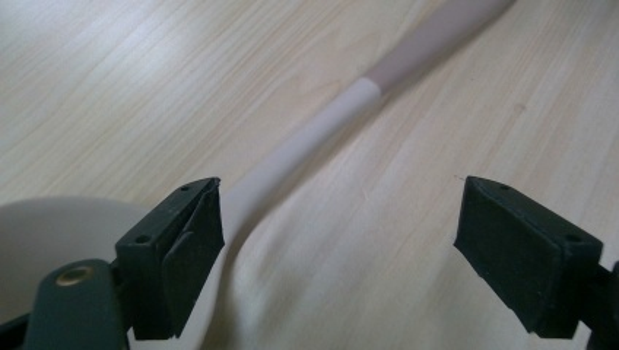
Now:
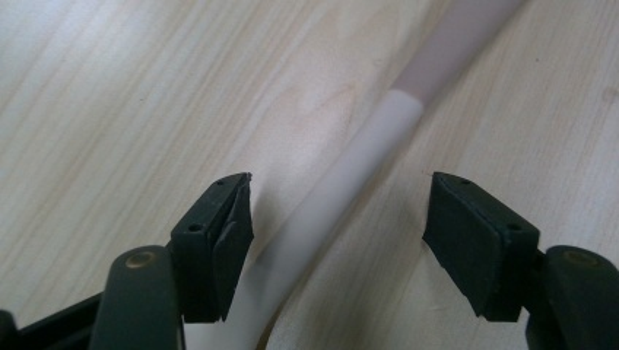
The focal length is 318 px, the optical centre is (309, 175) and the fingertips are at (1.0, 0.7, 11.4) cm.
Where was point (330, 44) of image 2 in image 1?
[329, 52]
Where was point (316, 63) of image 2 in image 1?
[317, 63]
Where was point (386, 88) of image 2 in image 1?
[358, 78]
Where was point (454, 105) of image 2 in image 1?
[407, 98]
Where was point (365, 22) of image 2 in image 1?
[356, 41]
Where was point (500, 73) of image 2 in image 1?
[444, 84]
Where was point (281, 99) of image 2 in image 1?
[288, 82]
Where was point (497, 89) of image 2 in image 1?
[440, 94]
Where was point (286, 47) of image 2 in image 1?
[298, 50]
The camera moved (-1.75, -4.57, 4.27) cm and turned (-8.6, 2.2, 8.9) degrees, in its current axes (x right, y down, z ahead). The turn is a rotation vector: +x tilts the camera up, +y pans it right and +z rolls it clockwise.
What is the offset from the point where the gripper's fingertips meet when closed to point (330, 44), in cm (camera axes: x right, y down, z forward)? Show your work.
Match in image 1: (329, 52)
Lens distortion: small
Corrected for the turn = (329, 52) rotated by (8.6, -2.2, -8.9) degrees = (293, -7)
Shift in y = -7 - 44 = -51 px
Pixels from centre = -7 - 175 = -182 px
Depth = (focal length * move down - pixels from centre * move ahead) / shift = (318 * (-4.57) - (-182) * 4.27) / (-51) = (-1453.26 - (-777.14)) / (-51) = -676.12 / (-51) = 13.3 cm
Right of the camera = (x - centre x) * depth / focal length = (330 - 309) * 13.3 / 318 = 0.9 cm
Down from the camera = (y - centre y) * depth / focal length = (44 - 175) * 13.3 / 318 = -5.5 cm
Offset = (right, down, depth) - fingertips = (0.9, -5.5, 13.3) - (1.0, 0.7, 11.4) = (-0.1, -6.2, 1.9) cm
Between the fingers? no
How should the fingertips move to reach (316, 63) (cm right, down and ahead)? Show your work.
Match in image 1: (317, 63)
Lens distortion: small
Corrected for the turn = (317, 63) rotated by (8.6, -2.2, -8.9) degrees = (282, 7)
Shift in y = 7 - 63 = -56 px
Pixels from centre = 7 - 175 = -168 px
Depth = (focal length * move down - pixels from centre * move ahead) / shift = (318 * (-4.57) - (-168) * 4.27) / (-56) = (-1453.26 - (-717.36)) / (-56) = -735.9 / (-56) = 13.1 cm
Right of the camera = (x - centre x) * depth / focal length = (316 - 309) * 13.1 / 318 = 0.3 cm
Down from the camera = (y - centre y) * depth / focal length = (63 - 175) * 13.1 / 318 = -4.6 cm
Offset = (right, down, depth) - fingertips = (0.3, -4.6, 13.1) - (1.0, 0.7, 11.4) = (-0.7, -5.3, 1.7) cm
Between the fingers? no
